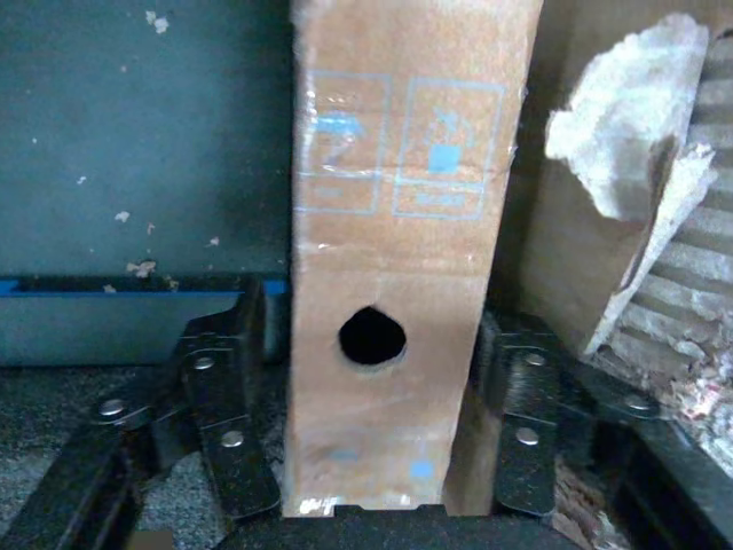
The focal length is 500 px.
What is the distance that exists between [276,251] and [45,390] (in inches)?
4.84

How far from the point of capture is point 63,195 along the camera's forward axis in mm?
220

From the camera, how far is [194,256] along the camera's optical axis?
24.0cm

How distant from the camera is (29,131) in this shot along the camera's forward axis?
0.685ft

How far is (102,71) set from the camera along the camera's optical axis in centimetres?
20.7

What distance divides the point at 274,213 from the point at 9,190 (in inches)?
4.73

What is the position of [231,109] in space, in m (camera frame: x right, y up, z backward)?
(-0.061, 0.075, -0.223)

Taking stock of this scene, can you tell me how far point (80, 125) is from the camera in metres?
0.212

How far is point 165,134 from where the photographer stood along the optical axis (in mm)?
220

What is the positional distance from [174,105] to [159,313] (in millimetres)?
97

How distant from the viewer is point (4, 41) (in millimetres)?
196

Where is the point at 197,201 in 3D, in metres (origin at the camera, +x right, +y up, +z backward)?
(-0.081, 0.035, -0.233)

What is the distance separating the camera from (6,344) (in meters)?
0.221

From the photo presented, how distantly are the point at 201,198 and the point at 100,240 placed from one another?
5.2 centimetres

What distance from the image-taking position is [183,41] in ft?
0.689

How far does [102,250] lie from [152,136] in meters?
0.060

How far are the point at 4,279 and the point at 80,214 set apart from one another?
50 millimetres

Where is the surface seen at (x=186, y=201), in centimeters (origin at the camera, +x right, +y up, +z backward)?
(-8.6, 3.5, -23.2)
